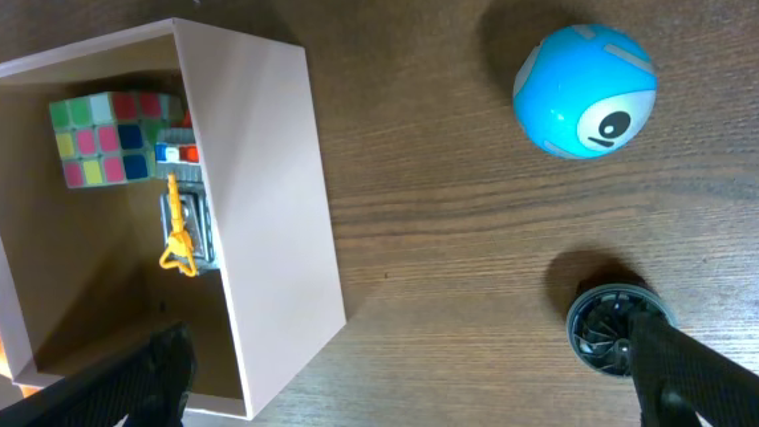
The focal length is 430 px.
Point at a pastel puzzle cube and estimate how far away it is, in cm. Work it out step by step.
Location: (108, 123)
Opposite edges: (113, 92), (126, 181)
Apparent size = √((126 − 113)² + (181 − 92)²) = 90 px
Actual size ≈ 5.5 cm
Distance from the camera = focal length × actual size / apparent size = 430 × 5.5 / 90 = 26.3 cm
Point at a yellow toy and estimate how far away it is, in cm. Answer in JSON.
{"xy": [179, 242], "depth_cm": 22.9}
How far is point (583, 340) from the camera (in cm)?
22.6
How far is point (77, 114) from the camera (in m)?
0.267
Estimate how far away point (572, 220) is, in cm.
23.9
